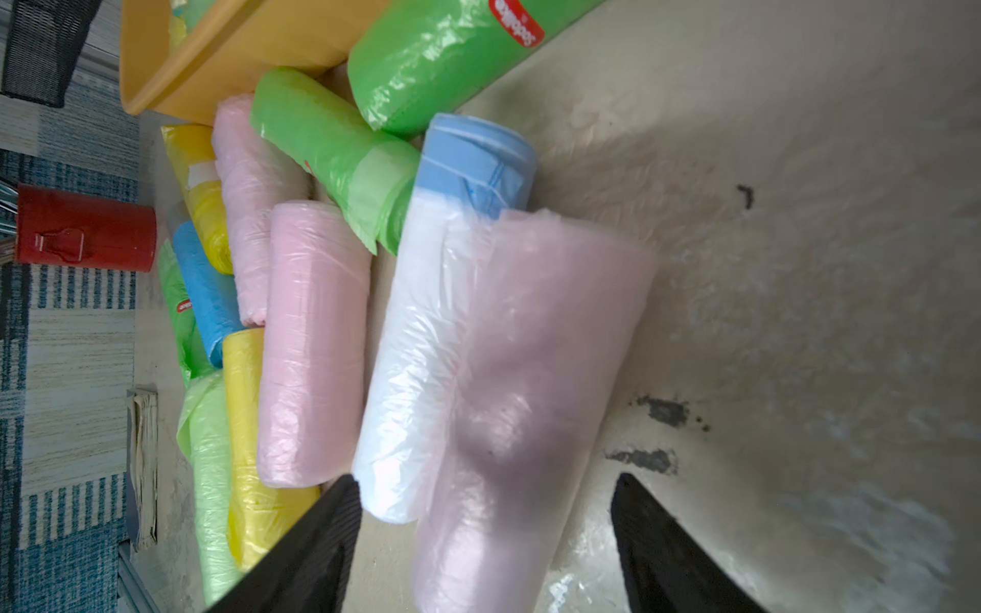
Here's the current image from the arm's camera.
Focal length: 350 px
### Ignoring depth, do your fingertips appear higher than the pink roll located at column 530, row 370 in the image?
No.

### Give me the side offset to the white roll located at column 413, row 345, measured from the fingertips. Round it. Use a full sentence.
The left-right offset of the white roll located at column 413, row 345 with respect to the end effector is 0.03 metres to the left.

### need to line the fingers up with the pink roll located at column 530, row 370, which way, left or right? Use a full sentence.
In the photo, the pink roll located at column 530, row 370 is found to the right of the gripper.

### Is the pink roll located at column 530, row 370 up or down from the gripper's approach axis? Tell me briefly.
It's up.

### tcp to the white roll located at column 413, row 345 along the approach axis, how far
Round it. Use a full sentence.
Moving straight along its axis, the tool tip reaches the level of the white roll located at column 413, row 345 after 0.05 metres.

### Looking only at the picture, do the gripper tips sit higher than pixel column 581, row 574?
Yes.

